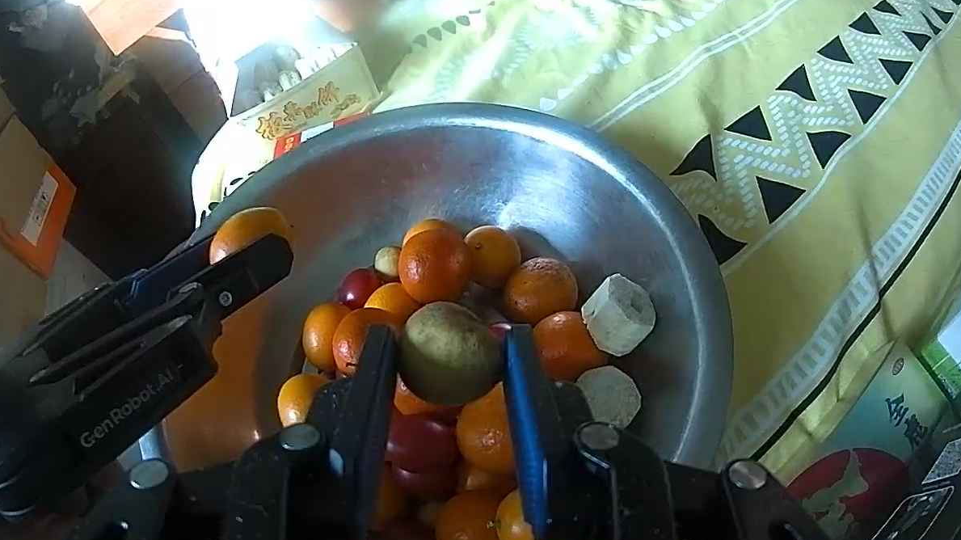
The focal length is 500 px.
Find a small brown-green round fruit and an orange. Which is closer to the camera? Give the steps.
Small brown-green round fruit: pixel (447, 352), depth ≈ 11.1 cm
Orange: pixel (249, 229), depth ≈ 18.7 cm
Depths: 11.1 < 18.7
Closer: small brown-green round fruit
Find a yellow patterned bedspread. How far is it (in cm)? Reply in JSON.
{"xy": [732, 18], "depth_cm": 38.8}
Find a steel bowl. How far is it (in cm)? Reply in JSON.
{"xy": [611, 188], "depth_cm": 25.3}
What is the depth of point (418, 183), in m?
0.315
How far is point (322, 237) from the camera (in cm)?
31.5
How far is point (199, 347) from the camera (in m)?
0.120
